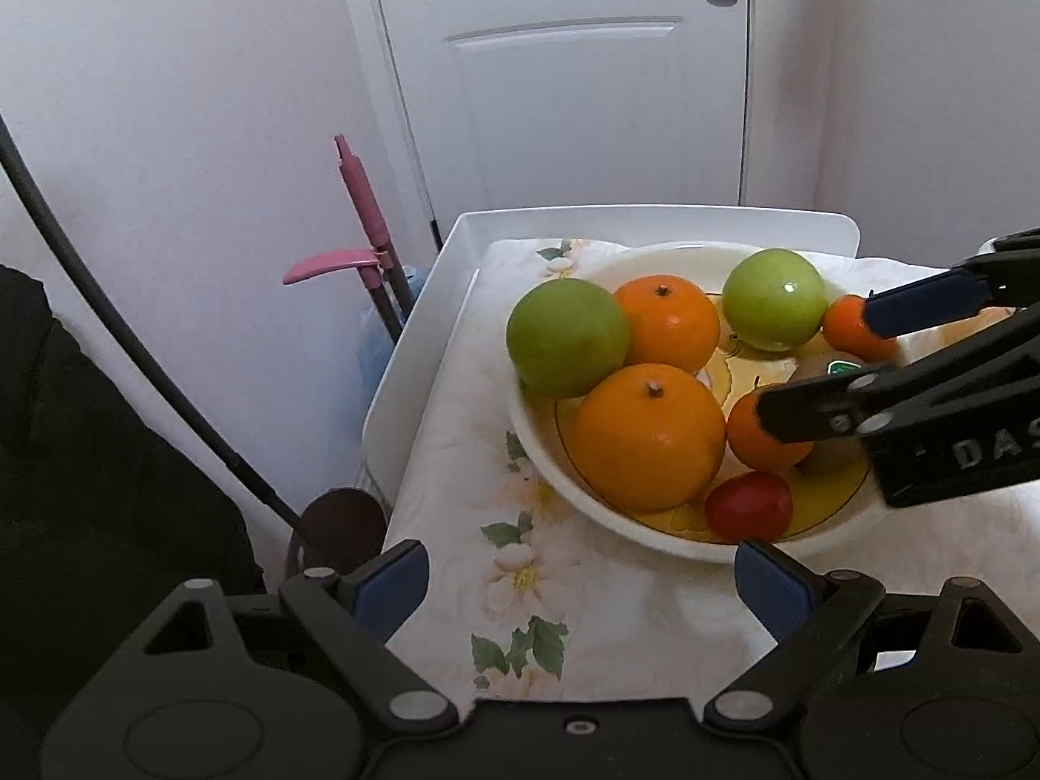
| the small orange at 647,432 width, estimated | 2.3 inches. |
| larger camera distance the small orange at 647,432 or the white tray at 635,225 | The white tray. |
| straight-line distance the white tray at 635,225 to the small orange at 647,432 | 7.7 inches. |
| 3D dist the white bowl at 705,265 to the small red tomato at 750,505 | 6.5 inches. |
